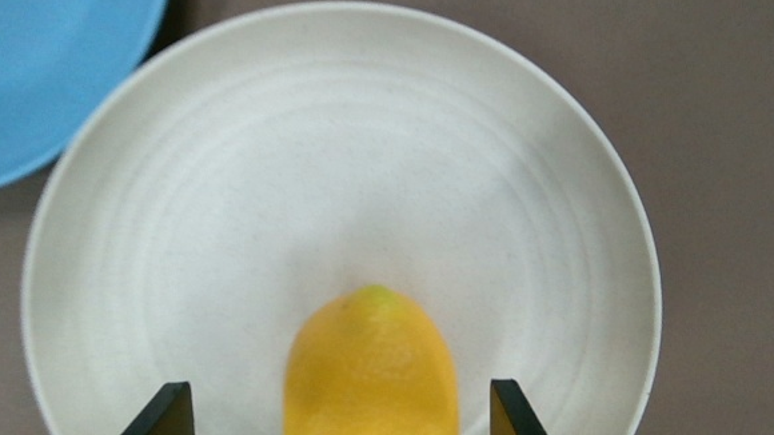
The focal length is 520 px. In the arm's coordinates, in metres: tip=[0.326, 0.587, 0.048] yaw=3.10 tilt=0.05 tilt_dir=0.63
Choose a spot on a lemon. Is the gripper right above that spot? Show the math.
Lemon: pixel (372, 407)
Where the gripper would land: (341, 390)
Error right in the picture ≈ 0.011 m
Error up in the picture ≈ -0.002 m
Picture right, in the arm's axes = (cos(yaw), sin(yaw)) = (cos(3.10), sin(3.10)) = (-0.999, 0.042)
Picture up, in the arm's axes = (-sin(yaw), cos(yaw)) = (-0.042, -0.999)
Move = error right × picture right + error up × picture up = 0.011 × (-0.999, 0.042) + (-0.002) × (-0.042, -0.999) = (-0.011, 0.002) m
Target = tip + move = (0.326, 0.587) + (-0.011, 0.002) = (0.315, 0.589) m
Length of the move = √((-0.011)² + 0.002²) = 0.011 m
Lined up (within 0.02 m)? 0.011 < 0.02, so yes
